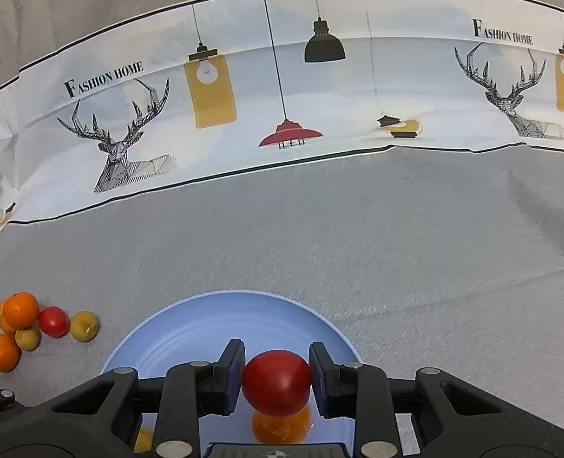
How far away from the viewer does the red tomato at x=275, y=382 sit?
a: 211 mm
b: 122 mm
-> b
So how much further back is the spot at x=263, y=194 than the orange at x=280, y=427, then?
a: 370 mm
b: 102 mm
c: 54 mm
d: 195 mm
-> d
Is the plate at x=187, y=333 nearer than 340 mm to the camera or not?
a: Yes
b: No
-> a
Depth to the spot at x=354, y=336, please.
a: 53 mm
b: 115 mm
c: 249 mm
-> c
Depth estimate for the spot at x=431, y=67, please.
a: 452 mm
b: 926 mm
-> a
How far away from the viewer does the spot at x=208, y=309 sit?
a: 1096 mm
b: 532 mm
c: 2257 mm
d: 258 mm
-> d
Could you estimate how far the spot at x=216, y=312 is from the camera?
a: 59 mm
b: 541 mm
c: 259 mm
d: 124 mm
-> c
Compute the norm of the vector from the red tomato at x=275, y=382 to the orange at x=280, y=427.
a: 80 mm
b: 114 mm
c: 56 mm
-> a
